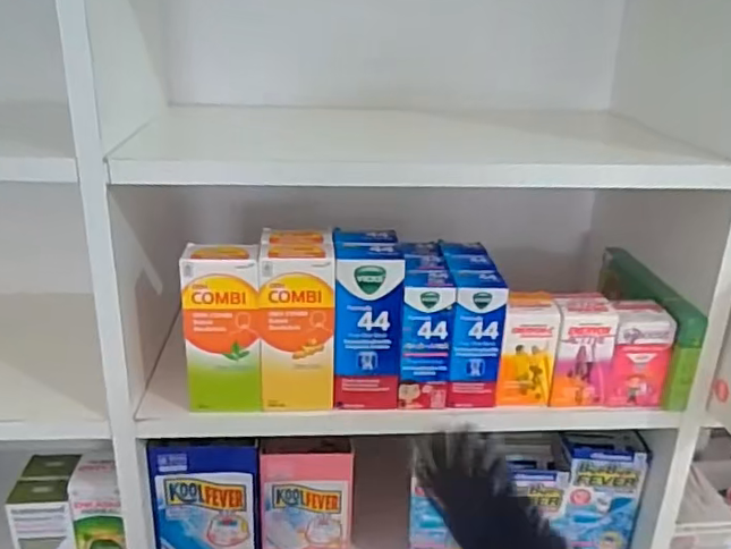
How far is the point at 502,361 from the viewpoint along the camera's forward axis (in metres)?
0.568

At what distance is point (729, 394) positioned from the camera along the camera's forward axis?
22.18 inches

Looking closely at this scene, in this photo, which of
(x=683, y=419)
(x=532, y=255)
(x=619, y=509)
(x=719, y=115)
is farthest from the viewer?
(x=532, y=255)

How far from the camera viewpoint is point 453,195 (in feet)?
2.542

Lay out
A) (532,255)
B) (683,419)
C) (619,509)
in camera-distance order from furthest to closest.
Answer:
1. (532,255)
2. (619,509)
3. (683,419)

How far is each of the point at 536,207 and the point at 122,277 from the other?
0.481 meters

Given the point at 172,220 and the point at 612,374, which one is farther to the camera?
the point at 172,220

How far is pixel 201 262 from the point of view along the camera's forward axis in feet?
1.682

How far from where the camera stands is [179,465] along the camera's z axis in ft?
1.986

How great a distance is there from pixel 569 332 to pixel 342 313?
0.192 metres

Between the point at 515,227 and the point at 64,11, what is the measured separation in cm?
53.5

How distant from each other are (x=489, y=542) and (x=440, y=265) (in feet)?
0.752

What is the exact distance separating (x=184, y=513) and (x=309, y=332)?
0.751ft

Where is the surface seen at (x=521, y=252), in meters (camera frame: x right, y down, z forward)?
(0.188, -0.027, 0.803)

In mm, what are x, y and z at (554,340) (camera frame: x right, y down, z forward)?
(159, 56, 562)

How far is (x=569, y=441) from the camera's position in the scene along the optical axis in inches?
26.36

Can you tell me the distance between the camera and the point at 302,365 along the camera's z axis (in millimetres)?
553

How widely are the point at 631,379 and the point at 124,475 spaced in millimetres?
441

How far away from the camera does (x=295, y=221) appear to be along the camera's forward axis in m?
0.772

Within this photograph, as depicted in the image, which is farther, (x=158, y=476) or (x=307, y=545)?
(x=307, y=545)

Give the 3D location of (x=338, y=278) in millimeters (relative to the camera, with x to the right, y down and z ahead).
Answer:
(-21, 3, 525)

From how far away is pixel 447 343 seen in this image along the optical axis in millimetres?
556

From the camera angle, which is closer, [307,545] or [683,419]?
[683,419]
